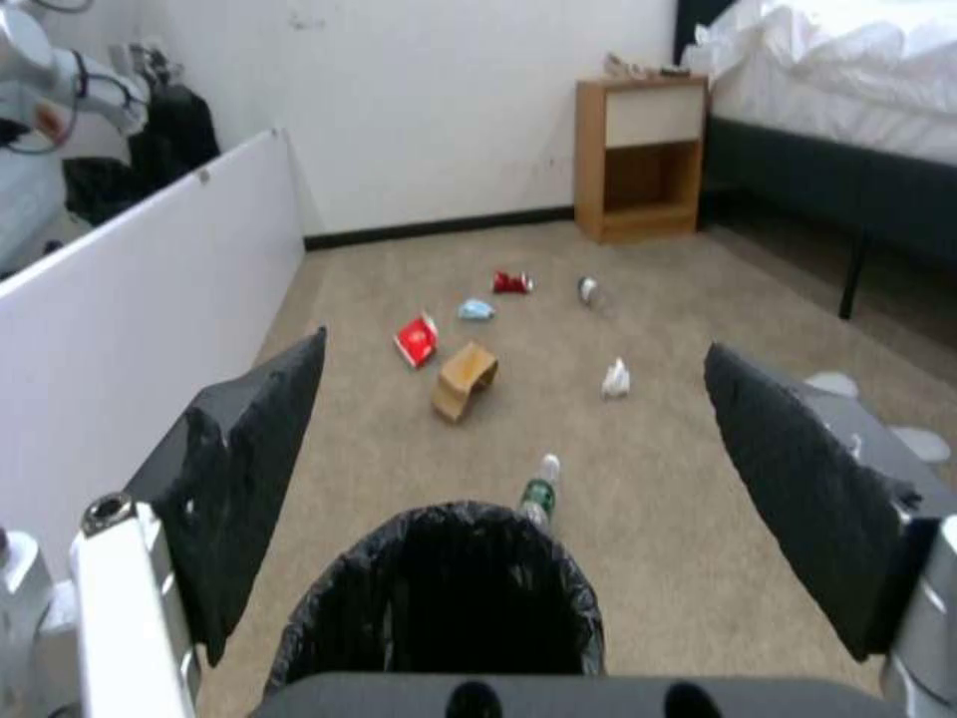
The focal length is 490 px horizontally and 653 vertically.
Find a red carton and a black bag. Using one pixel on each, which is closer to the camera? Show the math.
Red carton: pixel (417, 337), depth ≈ 129.7 cm
Black bag: pixel (457, 586), depth ≈ 46.9 cm
Compare the depths: 46.9 < 129.7
Answer: black bag
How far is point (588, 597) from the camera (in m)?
0.37
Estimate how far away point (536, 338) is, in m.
1.35
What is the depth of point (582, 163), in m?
2.01
